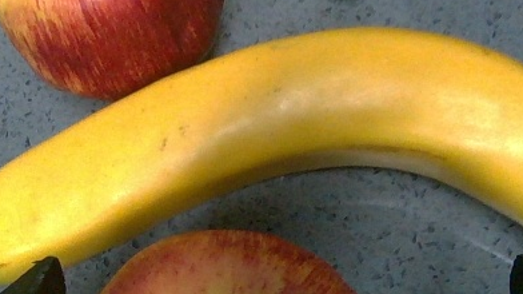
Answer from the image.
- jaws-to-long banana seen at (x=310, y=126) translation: Right: 1.2 cm, up: 0.6 cm and forward: 4.6 cm.
